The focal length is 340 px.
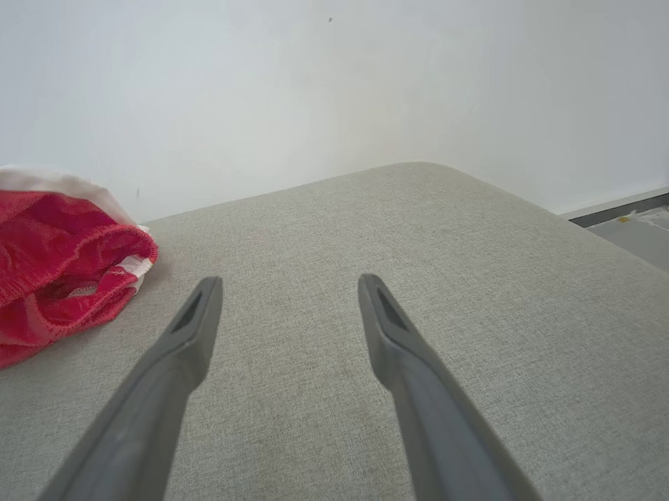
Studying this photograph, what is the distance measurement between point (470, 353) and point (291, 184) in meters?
0.504

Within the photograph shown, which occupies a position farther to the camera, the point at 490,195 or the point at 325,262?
the point at 490,195

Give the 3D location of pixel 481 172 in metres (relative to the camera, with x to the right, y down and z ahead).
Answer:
(0.301, -0.160, 0.743)

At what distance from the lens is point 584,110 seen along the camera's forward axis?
74.4 cm

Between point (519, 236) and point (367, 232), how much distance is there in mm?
132

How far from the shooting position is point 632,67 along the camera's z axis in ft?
2.388

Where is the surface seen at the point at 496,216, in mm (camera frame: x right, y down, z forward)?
(158, -33, 352)

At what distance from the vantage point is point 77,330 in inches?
9.27

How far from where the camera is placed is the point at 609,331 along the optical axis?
0.217 m

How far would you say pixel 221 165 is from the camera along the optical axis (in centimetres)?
60.1

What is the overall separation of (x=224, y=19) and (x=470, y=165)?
516mm

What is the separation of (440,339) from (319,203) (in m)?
0.240

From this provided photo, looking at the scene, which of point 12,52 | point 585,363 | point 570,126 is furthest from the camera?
point 570,126

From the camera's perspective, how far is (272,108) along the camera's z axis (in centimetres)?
58.6

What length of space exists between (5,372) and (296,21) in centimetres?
57.6

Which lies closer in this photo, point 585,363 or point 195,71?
point 585,363

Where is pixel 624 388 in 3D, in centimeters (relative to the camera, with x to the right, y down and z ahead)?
(15.4, 7.4, 18.4)

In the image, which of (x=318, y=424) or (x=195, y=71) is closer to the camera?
(x=318, y=424)

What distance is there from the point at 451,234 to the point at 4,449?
36.1cm

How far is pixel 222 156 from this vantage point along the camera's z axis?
23.40 inches

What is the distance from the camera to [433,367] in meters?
0.076

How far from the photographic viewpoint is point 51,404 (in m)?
0.191

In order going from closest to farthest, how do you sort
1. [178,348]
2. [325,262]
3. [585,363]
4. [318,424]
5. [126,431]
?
[126,431] < [178,348] < [318,424] < [585,363] < [325,262]
